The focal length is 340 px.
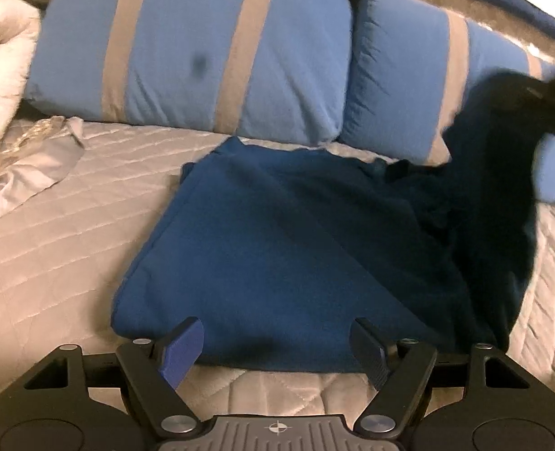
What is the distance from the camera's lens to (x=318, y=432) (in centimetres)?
5.5

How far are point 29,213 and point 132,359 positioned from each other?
0.32 meters

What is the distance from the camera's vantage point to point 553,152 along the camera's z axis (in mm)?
533

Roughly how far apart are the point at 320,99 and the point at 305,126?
0.169 feet

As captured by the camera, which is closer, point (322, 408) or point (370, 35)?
point (322, 408)

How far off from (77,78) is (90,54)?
4.4cm

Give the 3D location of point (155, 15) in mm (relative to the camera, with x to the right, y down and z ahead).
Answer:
(-192, -340, 436)

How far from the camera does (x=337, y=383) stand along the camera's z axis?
0.655 feet

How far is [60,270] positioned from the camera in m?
0.24

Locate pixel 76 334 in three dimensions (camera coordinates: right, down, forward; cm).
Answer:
(-14.3, 7.5, 19.9)

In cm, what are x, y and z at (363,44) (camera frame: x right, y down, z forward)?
(14.8, -31.8, 51.2)

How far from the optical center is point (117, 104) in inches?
19.22

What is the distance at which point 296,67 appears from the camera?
49.9 centimetres

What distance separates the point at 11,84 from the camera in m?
0.36

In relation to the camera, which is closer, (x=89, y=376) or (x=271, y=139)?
(x=89, y=376)

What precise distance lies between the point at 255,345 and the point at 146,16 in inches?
20.18

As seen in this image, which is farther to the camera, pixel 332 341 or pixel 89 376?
pixel 332 341

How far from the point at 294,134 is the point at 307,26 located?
0.19 meters

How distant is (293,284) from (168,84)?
1.336 ft

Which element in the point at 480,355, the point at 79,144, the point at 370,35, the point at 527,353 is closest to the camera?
the point at 480,355

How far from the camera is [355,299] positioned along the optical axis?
9.19 inches

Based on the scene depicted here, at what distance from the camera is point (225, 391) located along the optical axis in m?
0.19

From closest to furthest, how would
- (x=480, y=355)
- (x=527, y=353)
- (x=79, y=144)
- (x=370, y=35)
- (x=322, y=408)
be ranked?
(x=480, y=355)
(x=322, y=408)
(x=527, y=353)
(x=79, y=144)
(x=370, y=35)
